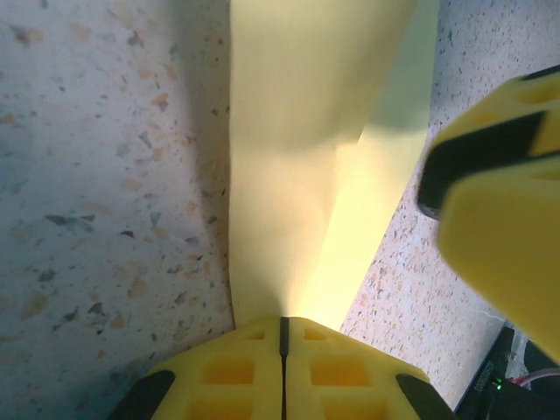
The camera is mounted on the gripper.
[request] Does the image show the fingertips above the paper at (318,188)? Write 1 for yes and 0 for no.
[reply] 0
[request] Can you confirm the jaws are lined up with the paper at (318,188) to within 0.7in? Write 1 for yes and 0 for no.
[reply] 0
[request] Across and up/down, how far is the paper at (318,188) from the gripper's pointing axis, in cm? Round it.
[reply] right: 1, up: 4
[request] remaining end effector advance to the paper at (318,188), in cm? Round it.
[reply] 2
